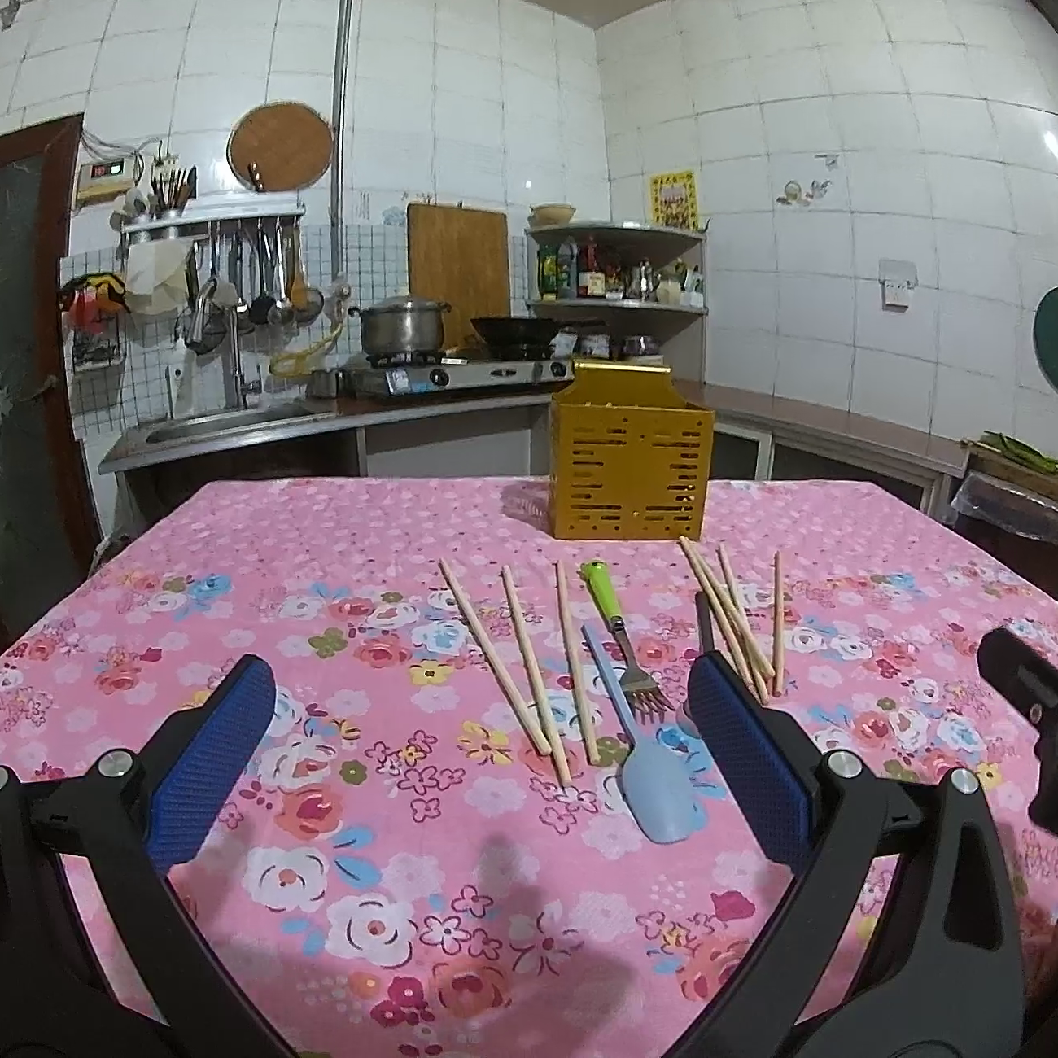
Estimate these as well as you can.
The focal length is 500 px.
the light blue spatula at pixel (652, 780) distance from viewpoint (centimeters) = 21
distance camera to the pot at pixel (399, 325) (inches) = 52
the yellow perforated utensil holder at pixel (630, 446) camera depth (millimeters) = 448
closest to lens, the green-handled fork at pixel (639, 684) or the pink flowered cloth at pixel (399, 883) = pink flowered cloth
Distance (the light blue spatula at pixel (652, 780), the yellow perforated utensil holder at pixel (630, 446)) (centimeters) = 31
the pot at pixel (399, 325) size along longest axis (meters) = 0.24
